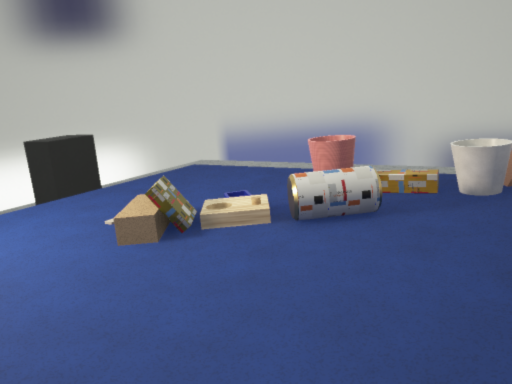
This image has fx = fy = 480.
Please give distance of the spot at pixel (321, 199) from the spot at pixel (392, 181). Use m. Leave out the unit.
0.190

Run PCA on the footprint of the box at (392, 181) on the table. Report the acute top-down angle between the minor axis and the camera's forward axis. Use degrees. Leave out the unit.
24

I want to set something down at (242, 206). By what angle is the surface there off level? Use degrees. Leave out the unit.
1

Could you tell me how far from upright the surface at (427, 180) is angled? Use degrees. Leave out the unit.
0

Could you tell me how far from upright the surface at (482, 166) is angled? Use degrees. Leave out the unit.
10

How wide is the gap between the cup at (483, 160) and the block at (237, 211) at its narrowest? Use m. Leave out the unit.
0.294

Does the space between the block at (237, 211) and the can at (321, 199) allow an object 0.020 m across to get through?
Yes

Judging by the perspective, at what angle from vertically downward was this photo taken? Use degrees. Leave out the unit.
77

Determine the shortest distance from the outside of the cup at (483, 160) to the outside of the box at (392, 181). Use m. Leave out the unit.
0.026

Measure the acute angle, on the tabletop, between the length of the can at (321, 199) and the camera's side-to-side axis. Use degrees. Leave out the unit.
5

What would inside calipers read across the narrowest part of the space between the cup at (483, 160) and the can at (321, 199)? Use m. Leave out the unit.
0.143

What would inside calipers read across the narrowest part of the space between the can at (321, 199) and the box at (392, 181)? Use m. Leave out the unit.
0.080

